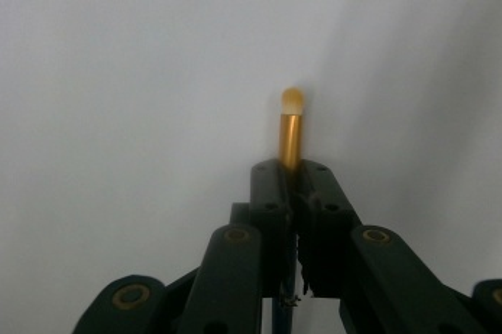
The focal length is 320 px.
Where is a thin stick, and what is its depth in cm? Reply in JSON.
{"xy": [291, 133], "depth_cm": 10.5}
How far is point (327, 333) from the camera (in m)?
0.127
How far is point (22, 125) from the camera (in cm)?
10.5
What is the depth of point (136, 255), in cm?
11.6
